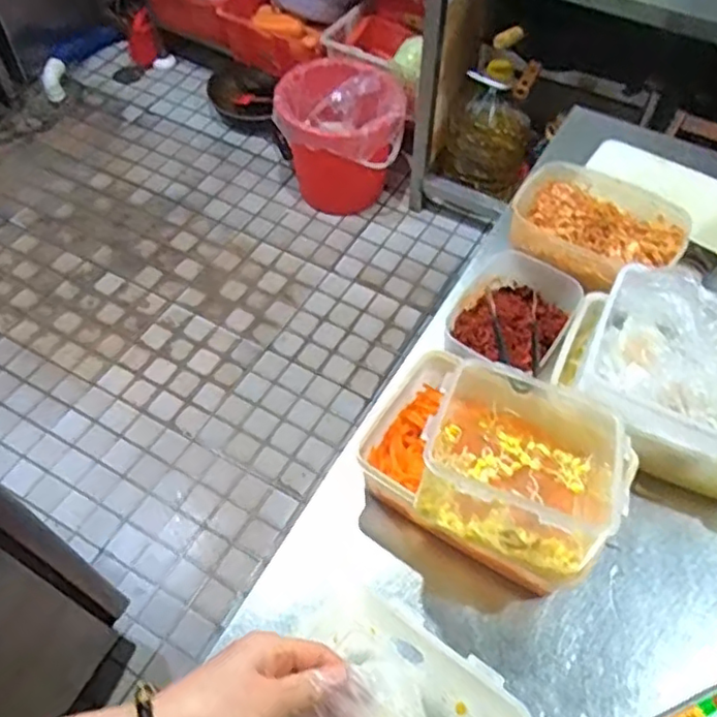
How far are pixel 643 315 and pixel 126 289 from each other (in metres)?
1.478

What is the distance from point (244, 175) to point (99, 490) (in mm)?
1020

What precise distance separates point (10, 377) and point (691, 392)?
5.036 ft

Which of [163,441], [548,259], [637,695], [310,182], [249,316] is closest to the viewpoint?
[637,695]

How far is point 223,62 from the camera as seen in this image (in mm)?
2067

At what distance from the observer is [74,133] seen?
2087 mm

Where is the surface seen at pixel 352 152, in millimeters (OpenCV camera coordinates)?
(-14, -522, 1687)

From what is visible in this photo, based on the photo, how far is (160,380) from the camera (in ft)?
5.259

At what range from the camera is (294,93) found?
1777 millimetres

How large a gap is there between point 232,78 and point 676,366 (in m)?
1.859

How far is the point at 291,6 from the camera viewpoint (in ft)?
6.238

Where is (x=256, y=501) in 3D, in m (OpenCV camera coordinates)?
(-0.226, 0.318, 1.450)

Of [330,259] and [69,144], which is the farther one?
[69,144]

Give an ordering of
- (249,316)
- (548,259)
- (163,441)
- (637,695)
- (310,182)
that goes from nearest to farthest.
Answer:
(637,695) < (548,259) < (163,441) < (249,316) < (310,182)

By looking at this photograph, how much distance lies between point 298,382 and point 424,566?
3.454ft

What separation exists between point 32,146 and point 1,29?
33.6cm

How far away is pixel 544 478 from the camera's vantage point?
582mm

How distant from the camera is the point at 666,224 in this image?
27.96 inches

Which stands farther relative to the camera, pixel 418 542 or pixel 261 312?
pixel 261 312

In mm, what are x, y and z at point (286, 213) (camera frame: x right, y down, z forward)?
(-204, -412, 1886)

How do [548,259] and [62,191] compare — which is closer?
[548,259]

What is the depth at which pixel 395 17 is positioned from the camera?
71.58 inches

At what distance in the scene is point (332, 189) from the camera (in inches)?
75.80
